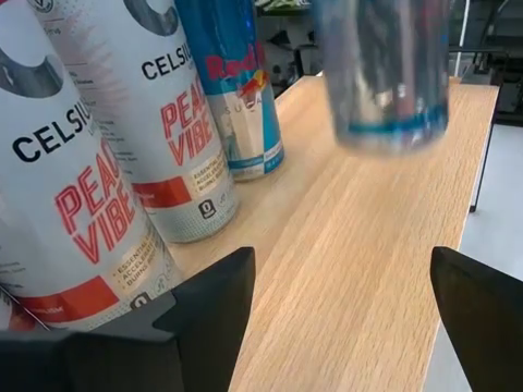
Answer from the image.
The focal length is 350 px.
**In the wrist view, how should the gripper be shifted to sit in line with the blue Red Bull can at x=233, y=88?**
0.053 metres to the left, 0.046 metres up

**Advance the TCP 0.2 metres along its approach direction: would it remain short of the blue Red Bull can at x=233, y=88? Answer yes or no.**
No

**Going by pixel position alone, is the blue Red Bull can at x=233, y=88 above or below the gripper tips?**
Above

